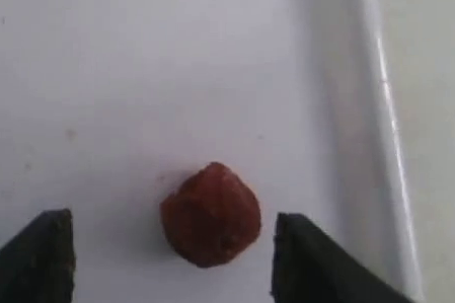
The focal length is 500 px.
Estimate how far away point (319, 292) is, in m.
0.092
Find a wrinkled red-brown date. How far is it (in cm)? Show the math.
Pixel: (211, 214)
Opposite edges: (173, 249), (248, 187)
Size in the image = √((248 - 173)² + (249 - 187)²) = 97 px
True size ≈ 2.9 cm
Distance = focal length · true size / size in the image = 500 · 2.9 / 97 = 14.9 cm
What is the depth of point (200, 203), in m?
0.139
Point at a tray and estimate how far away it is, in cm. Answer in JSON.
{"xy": [378, 97], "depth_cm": 16.5}
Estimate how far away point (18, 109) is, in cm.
15.6
